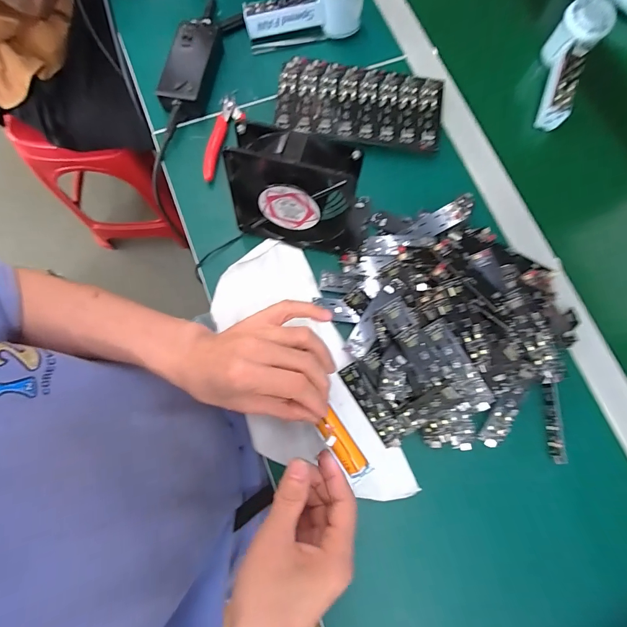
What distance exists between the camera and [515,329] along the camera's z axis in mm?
356

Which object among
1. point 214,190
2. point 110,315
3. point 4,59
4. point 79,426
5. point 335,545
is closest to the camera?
point 335,545

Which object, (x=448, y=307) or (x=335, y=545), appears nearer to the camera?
(x=335, y=545)

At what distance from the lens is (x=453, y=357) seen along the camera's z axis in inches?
13.04

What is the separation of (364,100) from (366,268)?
0.217 metres

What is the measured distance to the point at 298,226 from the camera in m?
0.367

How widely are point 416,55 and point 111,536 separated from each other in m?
0.645

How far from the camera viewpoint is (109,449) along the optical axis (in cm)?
29.7

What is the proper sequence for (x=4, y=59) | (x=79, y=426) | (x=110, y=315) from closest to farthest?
(x=79, y=426)
(x=110, y=315)
(x=4, y=59)

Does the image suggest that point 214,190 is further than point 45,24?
No

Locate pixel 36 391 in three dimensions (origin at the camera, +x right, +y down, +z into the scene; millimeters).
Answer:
(-206, 58, 265)

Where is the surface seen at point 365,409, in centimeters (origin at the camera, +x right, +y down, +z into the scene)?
(5.4, 9.8, 36.3)

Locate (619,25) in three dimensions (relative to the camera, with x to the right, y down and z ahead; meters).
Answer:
(0.445, -0.418, 0.505)

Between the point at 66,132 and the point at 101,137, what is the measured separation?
0.204 ft

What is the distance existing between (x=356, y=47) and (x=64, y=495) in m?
0.580

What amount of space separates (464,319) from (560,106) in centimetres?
31.5

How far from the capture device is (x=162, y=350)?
0.313 m

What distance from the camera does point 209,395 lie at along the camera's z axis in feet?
0.976

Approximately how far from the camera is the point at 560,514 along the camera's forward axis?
0.370 meters

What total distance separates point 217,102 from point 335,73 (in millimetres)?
153

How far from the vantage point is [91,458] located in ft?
0.920

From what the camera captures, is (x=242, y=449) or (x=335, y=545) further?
(x=242, y=449)

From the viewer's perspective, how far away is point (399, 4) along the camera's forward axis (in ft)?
1.650
